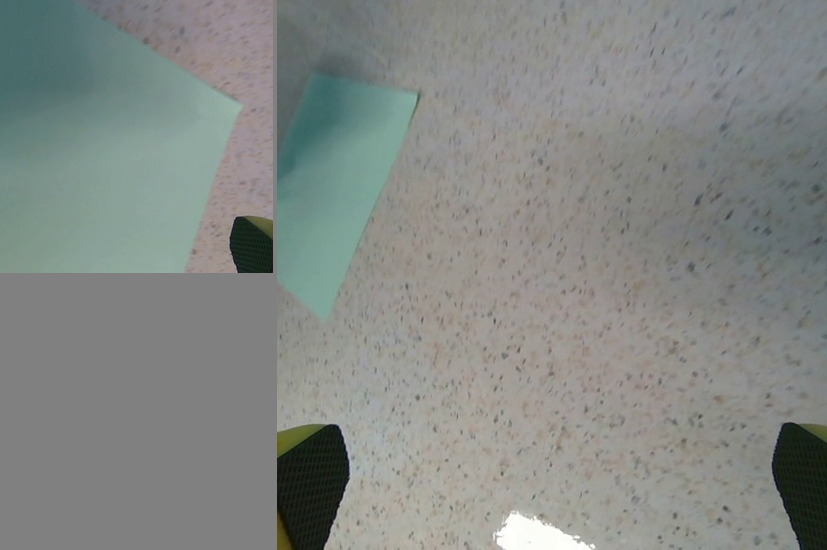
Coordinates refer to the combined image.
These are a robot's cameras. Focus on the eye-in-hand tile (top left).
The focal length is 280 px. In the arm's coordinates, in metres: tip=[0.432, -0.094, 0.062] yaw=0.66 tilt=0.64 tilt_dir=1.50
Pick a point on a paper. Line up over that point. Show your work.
Paper: at (57, 141)
Going straight down, the gripper lands at: (65, 192)
Gap right in the image ≈ -0.004 m
Gap up in the image ≈ 0.027 m
Image right, in the arm's axes = (cos(yaw), sin(yaw)) = (cos(0.66), sin(0.66)) = (0.790, 0.613)
Image up, in the arm's axes = (-sin(yaw), cos(yaw)) = (-0.613, 0.790)
Move = gap right * image right + gap up * image up = -0.004 * (0.790, 0.613) + 0.027 * (-0.613, 0.790) = (-0.020, 0.019) m
Goal = tip + move = (0.432, -0.094) + (-0.020, 0.019) = (0.412, -0.075) m
Length of the move = sqrt((-0.020)^2 + 0.019^2) = 0.028 m
Lined up before the move (within 0.02 m)? 0.028 >= 0.02, so no
